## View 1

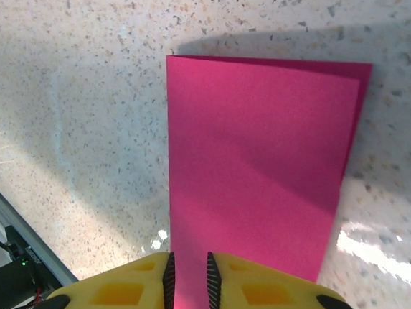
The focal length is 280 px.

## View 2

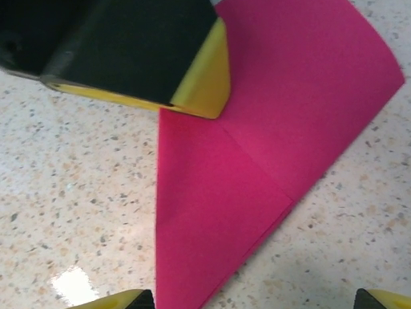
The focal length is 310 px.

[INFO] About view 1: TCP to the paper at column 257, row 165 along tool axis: 1.7 inches
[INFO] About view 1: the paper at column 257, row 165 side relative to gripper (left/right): Right
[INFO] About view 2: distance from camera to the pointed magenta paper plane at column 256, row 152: 6.6 inches
